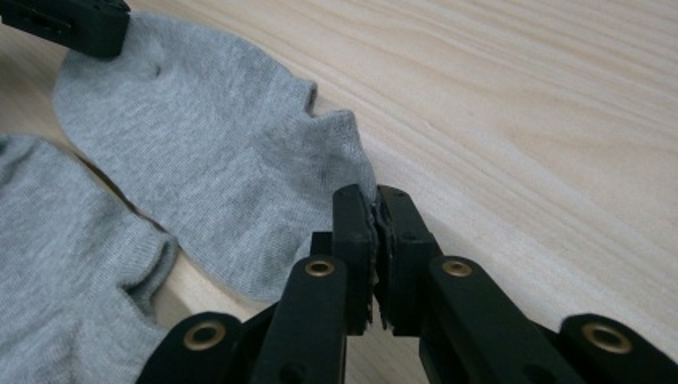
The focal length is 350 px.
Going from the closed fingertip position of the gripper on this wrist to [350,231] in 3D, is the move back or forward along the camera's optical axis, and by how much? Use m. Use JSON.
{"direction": "back", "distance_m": 0.034}

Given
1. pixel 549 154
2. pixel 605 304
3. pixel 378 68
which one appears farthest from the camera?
pixel 378 68

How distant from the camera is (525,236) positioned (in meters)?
0.115

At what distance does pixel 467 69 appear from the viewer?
0.483 ft

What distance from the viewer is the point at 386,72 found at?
0.496ft

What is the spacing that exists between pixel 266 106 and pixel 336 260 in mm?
81

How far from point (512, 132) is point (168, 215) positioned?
0.127 meters

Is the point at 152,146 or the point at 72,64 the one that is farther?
the point at 72,64

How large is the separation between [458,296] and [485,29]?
0.455 ft

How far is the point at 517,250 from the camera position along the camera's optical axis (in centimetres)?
11.3

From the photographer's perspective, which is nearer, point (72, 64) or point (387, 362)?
point (387, 362)

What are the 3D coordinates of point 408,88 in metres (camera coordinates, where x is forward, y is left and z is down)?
(0.146, -0.030, -0.043)

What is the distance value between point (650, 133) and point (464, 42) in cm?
7.8

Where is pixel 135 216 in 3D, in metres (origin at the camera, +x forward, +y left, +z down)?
(0.115, 0.067, 0.008)

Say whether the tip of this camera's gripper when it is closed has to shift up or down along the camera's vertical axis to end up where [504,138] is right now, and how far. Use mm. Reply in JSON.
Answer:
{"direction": "up", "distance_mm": 27}

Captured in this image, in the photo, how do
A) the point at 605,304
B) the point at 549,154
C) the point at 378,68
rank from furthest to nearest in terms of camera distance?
the point at 378,68 → the point at 549,154 → the point at 605,304

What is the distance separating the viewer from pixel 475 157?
129 millimetres

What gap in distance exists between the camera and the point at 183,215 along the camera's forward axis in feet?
0.365

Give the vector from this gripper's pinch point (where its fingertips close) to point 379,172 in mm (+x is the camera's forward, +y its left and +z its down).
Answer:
(19, -7, -14)

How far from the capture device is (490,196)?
0.122 meters

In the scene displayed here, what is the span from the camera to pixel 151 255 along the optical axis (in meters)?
0.114

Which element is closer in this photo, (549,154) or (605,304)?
(605,304)

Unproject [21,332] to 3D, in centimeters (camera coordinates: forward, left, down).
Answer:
(10.3, 9.4, 4.2)

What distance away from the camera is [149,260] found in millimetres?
114

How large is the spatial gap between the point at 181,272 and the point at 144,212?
0.026 metres

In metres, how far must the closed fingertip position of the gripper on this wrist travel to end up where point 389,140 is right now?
0.038
